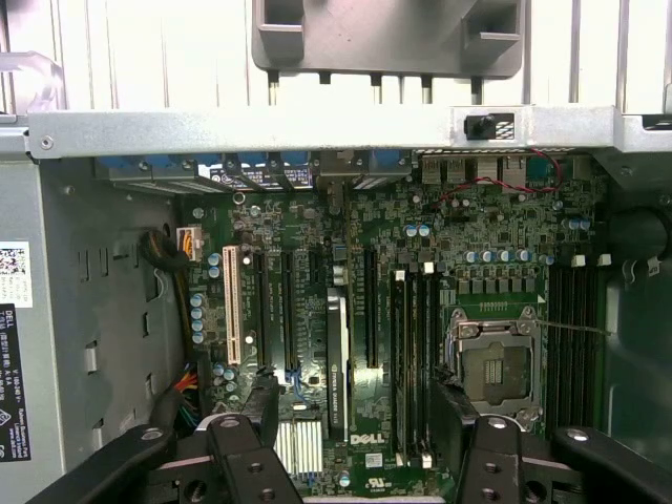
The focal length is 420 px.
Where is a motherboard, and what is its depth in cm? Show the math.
Position in the image: (452, 294)
Edges: (192, 329), (544, 324)
Span in the image = √((544 - 192)² + (329 - 324)²) = 352 px
Real span ≈ 26.6 cm
Depth = focal length · real span / span in the image = 420 · 26.6 / 352 = 31.7 cm
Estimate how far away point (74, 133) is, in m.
0.150
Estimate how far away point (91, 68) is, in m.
0.309
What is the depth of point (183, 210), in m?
0.303
